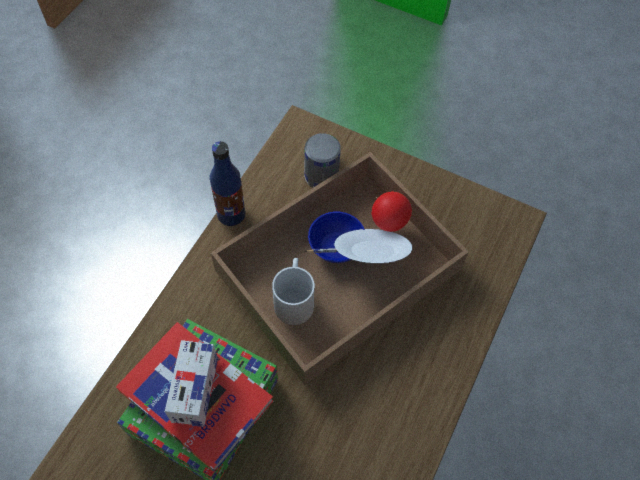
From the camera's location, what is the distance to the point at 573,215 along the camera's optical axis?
8.189 ft

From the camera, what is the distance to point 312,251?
54.22 inches

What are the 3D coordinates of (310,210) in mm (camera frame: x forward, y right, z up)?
(1491, -20, 62)

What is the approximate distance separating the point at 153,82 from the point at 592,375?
6.240 feet

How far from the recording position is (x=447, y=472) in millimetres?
2056

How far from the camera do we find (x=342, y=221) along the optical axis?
57.60 inches

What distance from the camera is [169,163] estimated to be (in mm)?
2571

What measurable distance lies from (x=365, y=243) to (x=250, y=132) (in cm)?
135.8

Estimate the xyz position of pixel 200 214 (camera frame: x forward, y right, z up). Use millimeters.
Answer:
(2467, -416, 89)

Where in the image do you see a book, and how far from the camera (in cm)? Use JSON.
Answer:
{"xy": [224, 405], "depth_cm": 118.6}

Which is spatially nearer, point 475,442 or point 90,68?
point 475,442

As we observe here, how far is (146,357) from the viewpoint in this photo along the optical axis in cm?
122.4

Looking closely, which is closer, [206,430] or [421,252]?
[206,430]

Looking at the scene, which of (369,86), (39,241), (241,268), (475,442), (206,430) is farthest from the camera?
(369,86)

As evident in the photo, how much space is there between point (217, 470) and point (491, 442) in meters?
1.17

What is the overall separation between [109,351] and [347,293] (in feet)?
3.62

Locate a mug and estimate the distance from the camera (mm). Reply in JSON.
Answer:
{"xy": [293, 291], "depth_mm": 1402}

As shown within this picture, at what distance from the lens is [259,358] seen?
1255 mm

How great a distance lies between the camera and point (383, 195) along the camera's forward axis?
140.4 centimetres
